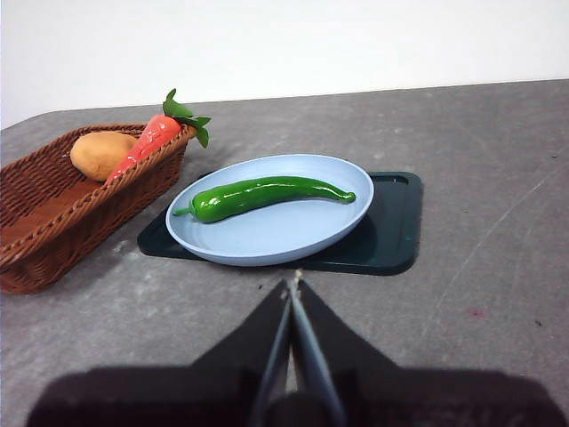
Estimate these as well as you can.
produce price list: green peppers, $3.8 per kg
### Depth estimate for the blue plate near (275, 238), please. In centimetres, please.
36.8 centimetres

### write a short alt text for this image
a robot gripper facing some food items and a woven basket on a grey tabletop.

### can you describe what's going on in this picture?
a green pepper sits on a pale blue plate, which rests on a dark tray on a grey surface. to the left there's a brown woven basket holding a carrot-like vegetable with green leaves and a rounded tan item. part of a dark gripper shows at the bottom.

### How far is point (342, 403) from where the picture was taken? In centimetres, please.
6.6 centimetres

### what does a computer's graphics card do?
it handles the work of drawing images and video for the screen.

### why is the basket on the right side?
it's actually on the left

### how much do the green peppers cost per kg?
$3.8 per kg

